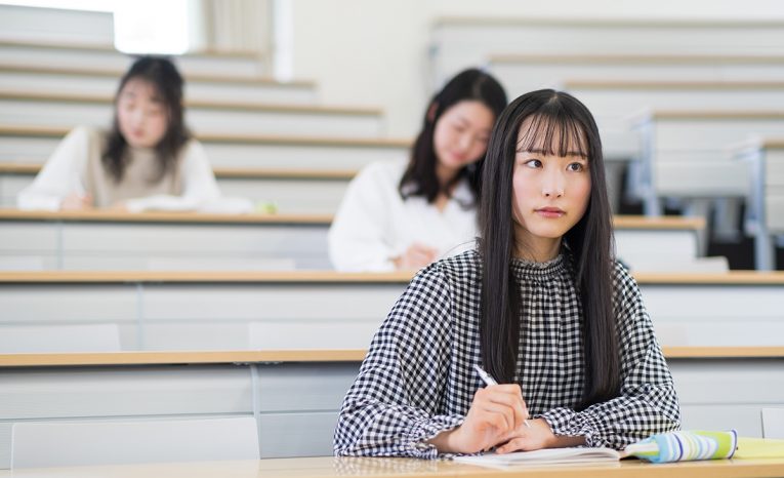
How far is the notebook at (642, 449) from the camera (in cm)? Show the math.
Edge pixels: (455, 456), (737, 448)
Physical size: about 33.9 cm
Apparent size = sqrt((737 - 455)^2 + (456 - 448)^2) = 282 px
Focal length: about 1650 px
Depth = focal length * physical size / apparent size = 1650 * 33.9 / 282 = 198.4 cm
